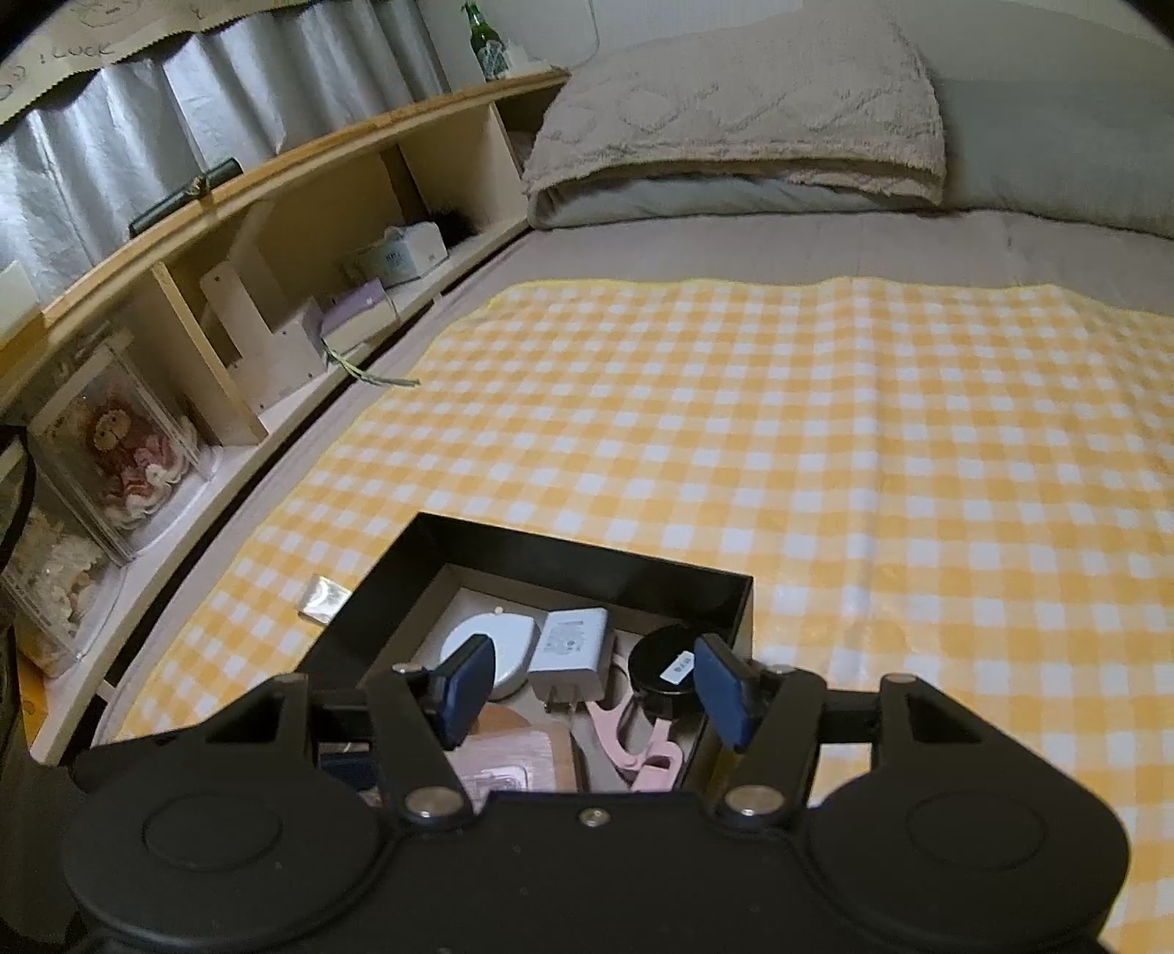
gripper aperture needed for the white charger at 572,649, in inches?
1.5 in
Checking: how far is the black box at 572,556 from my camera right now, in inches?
10.8 in
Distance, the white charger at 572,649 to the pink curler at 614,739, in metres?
0.050 m
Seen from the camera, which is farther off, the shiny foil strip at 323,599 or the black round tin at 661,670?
the shiny foil strip
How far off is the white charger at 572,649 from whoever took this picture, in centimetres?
26.2 cm
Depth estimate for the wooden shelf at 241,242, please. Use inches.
20.0 in
